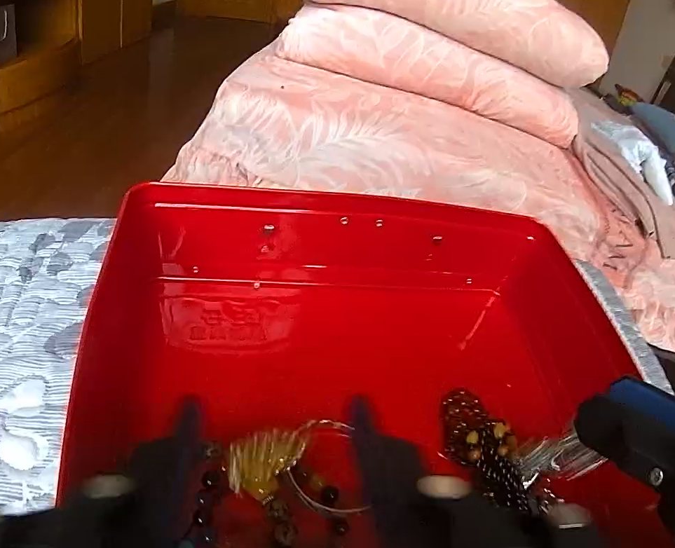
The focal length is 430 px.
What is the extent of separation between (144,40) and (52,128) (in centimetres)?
135.7

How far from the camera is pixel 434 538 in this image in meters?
0.07

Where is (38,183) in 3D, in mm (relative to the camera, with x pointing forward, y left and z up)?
(1026, 860, 284)

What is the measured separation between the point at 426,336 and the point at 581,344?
9.5 centimetres

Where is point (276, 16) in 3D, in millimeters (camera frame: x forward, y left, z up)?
(3147, 435, 2177)

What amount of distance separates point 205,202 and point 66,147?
4.394ft

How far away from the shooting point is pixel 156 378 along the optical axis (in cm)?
18.8

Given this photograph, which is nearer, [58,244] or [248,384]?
[248,384]

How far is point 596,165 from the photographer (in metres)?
0.75

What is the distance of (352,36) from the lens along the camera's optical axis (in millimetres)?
704

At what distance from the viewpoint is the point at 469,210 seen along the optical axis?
9.57 inches

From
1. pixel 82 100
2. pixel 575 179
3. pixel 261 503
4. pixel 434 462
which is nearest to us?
pixel 261 503

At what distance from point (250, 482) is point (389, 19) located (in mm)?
778

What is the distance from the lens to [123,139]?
129.3cm

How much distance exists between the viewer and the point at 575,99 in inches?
55.74

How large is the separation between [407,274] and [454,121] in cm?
56.0

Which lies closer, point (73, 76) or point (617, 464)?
point (617, 464)

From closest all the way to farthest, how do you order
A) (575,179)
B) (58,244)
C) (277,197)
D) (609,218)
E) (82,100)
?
(277,197) < (58,244) < (609,218) < (575,179) < (82,100)

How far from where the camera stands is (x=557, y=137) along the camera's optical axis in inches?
30.78

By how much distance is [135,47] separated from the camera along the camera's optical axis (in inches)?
83.55

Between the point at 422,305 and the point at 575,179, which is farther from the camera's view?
the point at 575,179

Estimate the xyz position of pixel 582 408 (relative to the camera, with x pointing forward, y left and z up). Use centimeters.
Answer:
(12.0, -8.2, -4.1)

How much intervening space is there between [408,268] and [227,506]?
0.566ft
